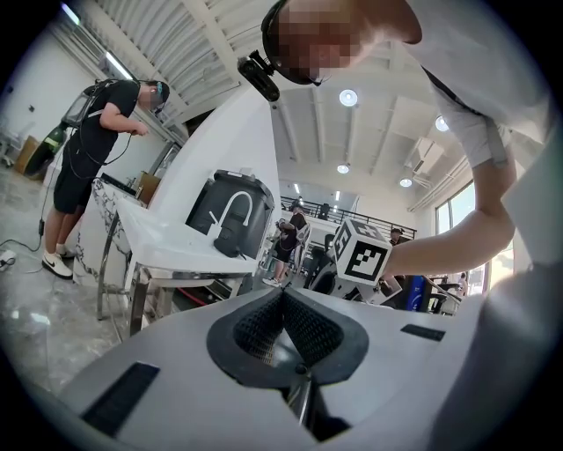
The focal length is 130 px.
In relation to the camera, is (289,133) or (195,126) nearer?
(195,126)

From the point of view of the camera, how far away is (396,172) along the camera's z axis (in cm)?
486.8

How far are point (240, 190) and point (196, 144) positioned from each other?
504mm

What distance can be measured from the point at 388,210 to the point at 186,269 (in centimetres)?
762.7

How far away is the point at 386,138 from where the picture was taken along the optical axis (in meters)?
3.797

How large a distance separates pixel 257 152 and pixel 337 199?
17.586 feet

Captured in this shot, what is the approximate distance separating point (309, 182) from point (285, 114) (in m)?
3.489

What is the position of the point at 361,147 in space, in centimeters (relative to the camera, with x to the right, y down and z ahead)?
(363.0, -344.3, 481.5)

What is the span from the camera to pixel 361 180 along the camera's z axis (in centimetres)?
596.6

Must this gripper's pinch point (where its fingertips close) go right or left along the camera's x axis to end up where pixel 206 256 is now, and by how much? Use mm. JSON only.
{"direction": "left", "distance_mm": 212}

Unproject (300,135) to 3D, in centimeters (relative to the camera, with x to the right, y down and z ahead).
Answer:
(96.5, -425.0, 550.2)

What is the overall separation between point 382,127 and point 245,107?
18.012ft

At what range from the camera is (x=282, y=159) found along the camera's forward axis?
711.6cm

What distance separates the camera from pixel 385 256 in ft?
0.505

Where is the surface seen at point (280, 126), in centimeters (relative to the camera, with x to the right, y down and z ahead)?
(1.1, -443.1, 512.2)

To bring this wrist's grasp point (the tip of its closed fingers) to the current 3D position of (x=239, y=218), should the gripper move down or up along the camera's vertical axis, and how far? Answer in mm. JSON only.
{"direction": "up", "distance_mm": 107}

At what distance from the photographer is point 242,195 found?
1.007m

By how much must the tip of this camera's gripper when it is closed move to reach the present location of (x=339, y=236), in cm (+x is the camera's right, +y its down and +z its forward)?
(9.5, -3.4, 10.5)

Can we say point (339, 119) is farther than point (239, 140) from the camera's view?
Yes

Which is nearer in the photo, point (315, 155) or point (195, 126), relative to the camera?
point (195, 126)

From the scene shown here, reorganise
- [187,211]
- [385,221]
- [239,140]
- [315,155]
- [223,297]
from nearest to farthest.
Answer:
[223,297] < [187,211] < [239,140] < [385,221] < [315,155]

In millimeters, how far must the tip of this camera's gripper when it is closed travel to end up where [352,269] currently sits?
108

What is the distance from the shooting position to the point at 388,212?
17.794 ft

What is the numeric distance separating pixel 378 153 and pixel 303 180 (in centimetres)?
389.8

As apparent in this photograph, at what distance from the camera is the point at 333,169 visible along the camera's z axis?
21.098 ft

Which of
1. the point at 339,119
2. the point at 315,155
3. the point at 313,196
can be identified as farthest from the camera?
the point at 313,196

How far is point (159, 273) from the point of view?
0.731 feet
